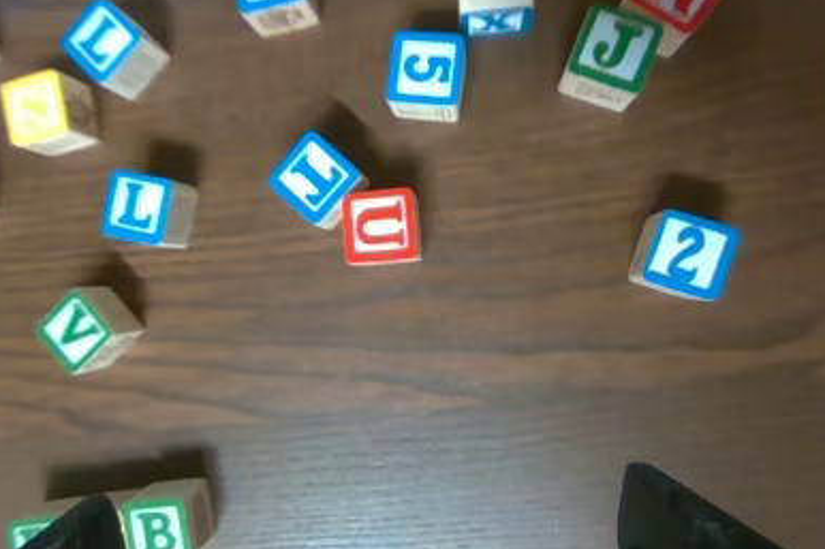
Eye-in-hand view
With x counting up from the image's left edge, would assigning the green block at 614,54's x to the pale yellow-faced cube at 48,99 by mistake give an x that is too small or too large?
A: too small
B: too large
B
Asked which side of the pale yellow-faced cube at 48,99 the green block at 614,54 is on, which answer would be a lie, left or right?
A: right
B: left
B
